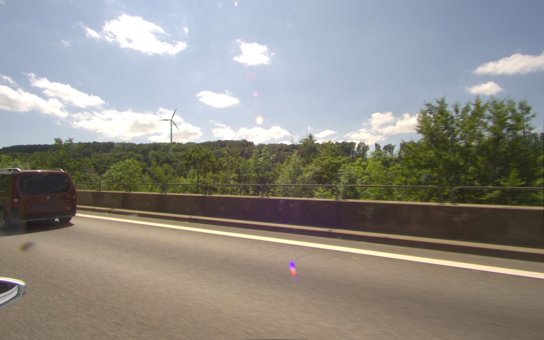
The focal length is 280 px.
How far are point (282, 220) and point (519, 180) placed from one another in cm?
762

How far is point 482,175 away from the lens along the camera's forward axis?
11.0 meters

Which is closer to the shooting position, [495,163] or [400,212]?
[400,212]

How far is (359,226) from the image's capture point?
7156 mm

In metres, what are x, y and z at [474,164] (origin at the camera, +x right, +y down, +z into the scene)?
(8.18, -0.42, 11.26)

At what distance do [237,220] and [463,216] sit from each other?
5.89 meters

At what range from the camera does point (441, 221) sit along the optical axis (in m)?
6.22

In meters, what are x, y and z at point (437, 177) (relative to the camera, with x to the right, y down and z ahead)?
(7.51, 0.12, 12.62)

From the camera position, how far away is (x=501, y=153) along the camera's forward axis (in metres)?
11.5

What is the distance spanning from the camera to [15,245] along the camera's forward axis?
20.7ft

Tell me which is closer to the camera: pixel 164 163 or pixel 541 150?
pixel 541 150

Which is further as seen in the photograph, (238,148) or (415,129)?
(238,148)

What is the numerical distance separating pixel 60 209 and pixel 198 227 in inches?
167

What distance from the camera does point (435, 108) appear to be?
12.6m

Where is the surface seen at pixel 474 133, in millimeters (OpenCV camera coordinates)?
(7730, -1548, 10630)

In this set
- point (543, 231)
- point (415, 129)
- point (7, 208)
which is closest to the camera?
point (543, 231)

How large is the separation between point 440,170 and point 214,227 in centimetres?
970

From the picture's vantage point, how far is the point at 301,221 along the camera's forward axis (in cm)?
801

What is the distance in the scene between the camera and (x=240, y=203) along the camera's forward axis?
9180mm

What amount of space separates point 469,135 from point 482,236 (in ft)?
20.7

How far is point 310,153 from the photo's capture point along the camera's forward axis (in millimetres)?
21318

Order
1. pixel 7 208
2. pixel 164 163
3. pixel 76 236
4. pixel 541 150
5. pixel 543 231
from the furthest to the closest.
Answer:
pixel 164 163, pixel 541 150, pixel 7 208, pixel 76 236, pixel 543 231

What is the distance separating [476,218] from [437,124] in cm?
750
